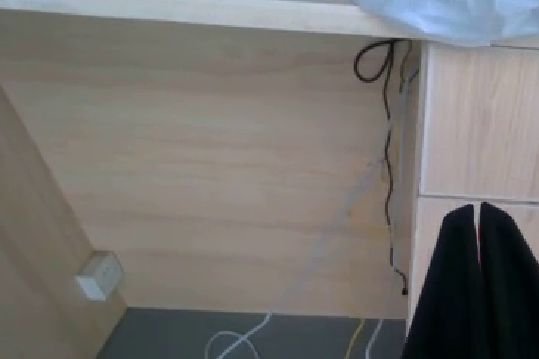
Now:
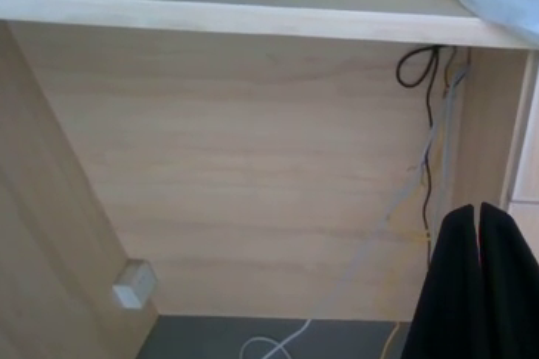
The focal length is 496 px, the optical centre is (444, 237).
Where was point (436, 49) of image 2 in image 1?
[392, 43]
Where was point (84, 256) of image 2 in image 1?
[44, 246]
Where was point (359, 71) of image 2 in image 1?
[316, 65]
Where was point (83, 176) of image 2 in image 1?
[43, 166]
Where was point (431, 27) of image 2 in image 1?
[314, 15]
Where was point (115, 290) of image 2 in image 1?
[78, 281]
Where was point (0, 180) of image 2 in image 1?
out of view
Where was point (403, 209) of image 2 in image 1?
[367, 205]
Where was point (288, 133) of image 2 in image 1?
[248, 126]
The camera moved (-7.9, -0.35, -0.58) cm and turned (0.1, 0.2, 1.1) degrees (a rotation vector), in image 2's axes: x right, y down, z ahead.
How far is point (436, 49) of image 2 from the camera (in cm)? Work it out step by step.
Match in image 1: (392, 43)
Lens distortion: small
With the camera's turn undone = (392, 43) rotated by (-0.1, -0.2, -1.1) degrees = (387, 45)
Parallax in x = 387 − 436 = -49 px
Pixels from centre = 387 − 444 = -57 px
Depth = (focal length × move right − pixels from centre × move ahead) ÷ parallax = (496 × (-7.9) − (-57) × (-0.58)) ÷ (-49) = (-3918.4 − 33.06) ÷ (-49) = -3951.46 ÷ (-49) = 80.6 cm
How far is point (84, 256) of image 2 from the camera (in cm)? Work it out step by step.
Match in image 1: (44, 246)
Lens distortion: small
With the camera's turn undone = (44, 246) rotated by (-0.1, -0.2, -1.1) degrees = (41, 255)
Parallax in x = 41 − 84 = -43 px
Pixels from centre = 41 − 444 = -403 px
Depth = (focal length × move right − pixels from centre × move ahead) ÷ parallax = (496 × (-7.9) − (-403) × (-0.58)) ÷ (-43) = (-3918.4 − 233.74) ÷ (-43) = -4152.14 ÷ (-43) = 96.6 cm
